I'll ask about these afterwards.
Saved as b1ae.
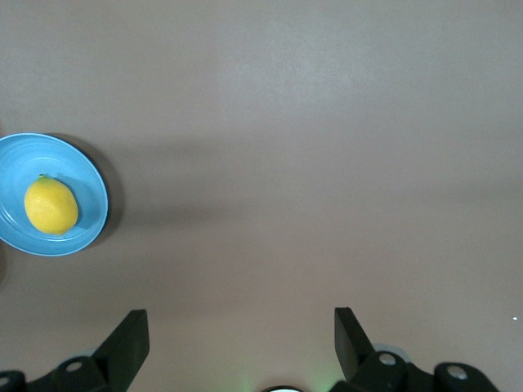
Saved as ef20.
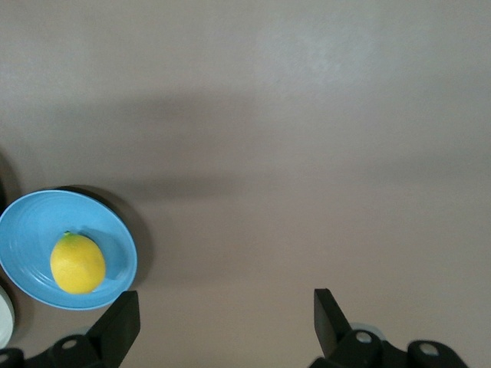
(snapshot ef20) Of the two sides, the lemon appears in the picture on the left.
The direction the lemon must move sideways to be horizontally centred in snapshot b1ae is right.
